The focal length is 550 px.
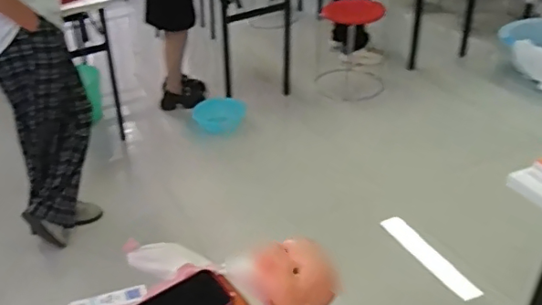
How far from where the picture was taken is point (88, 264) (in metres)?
2.069

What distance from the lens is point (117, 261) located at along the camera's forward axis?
2100mm

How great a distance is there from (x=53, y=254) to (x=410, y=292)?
63.11 inches

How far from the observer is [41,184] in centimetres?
188.3

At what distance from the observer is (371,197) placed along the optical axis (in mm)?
2624

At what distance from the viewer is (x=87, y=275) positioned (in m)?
2.054

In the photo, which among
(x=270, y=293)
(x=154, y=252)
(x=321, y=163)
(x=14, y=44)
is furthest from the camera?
(x=321, y=163)

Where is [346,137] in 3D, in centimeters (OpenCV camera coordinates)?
(31.5, -6.6, 251.2)

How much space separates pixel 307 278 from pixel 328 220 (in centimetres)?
180.5

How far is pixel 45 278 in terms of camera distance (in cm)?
202.0

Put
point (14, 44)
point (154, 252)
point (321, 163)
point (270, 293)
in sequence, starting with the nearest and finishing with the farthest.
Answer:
1. point (270, 293)
2. point (154, 252)
3. point (14, 44)
4. point (321, 163)

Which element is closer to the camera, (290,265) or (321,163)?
(290,265)

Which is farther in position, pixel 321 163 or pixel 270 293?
pixel 321 163

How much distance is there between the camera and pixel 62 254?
2068mm

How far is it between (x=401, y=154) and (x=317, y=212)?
44.6cm

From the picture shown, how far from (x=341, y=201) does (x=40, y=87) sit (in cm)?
146.3

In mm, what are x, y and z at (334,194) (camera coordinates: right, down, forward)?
(271, 186, 2577)

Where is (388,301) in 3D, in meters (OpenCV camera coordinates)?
(0.522, 0.687, 2.698)

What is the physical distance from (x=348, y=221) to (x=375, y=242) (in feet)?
0.534

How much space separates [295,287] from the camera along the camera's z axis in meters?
0.811

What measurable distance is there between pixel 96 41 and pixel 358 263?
161.3 centimetres

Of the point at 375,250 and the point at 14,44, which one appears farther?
the point at 375,250

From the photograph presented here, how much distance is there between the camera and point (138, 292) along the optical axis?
2.812 feet
